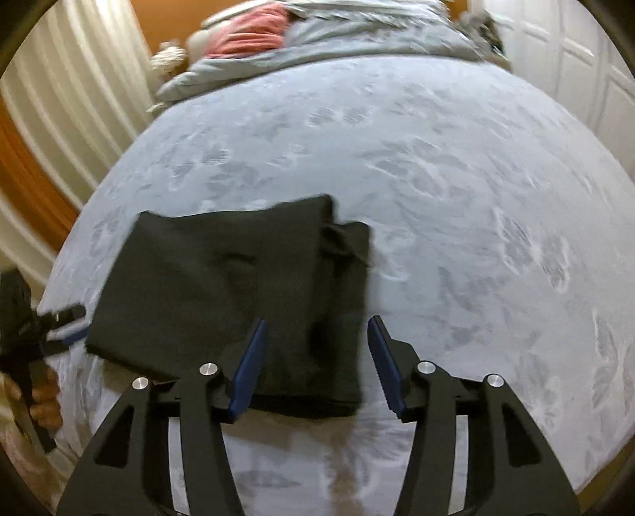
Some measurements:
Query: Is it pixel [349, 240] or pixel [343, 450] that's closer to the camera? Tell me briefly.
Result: Pixel [343, 450], by the look of it.
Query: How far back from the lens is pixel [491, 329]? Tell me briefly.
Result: It's about 158 mm away.
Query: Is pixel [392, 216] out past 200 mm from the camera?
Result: Yes.
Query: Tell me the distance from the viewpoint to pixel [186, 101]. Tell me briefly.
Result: Depth: 867 mm.
